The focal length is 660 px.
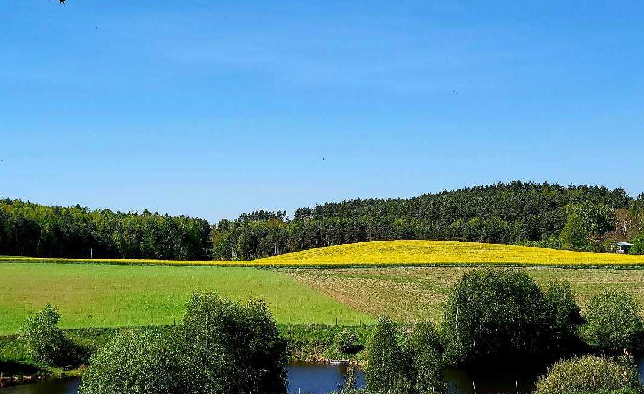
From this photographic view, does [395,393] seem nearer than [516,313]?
Yes

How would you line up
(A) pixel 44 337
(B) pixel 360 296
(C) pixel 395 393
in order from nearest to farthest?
(C) pixel 395 393 → (A) pixel 44 337 → (B) pixel 360 296

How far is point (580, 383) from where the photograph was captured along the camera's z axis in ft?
123

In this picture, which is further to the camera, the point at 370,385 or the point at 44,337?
the point at 44,337

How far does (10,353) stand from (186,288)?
2223 centimetres

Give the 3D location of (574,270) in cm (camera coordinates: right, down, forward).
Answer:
(2692, 799, 7890)

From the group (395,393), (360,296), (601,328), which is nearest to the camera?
(395,393)

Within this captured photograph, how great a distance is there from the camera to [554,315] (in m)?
54.0

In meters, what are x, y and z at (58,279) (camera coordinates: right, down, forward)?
(-27.93, 8.89, 66.65)

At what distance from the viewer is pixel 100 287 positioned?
64422 mm

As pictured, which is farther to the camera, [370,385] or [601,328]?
[601,328]

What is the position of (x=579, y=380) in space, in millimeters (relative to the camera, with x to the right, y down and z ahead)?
(12936, 9453, 37476)

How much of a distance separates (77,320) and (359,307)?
990 inches

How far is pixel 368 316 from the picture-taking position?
2307 inches

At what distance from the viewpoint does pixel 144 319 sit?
5578 centimetres

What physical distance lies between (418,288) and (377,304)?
8311mm

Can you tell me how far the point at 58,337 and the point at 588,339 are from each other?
131 ft

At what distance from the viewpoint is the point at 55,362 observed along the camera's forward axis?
4633cm

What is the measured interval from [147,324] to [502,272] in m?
28.6

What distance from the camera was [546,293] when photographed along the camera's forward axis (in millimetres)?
55667

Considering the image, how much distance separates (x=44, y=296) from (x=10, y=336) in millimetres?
11515

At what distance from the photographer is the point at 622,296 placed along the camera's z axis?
55.7 metres

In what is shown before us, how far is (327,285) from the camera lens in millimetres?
71385
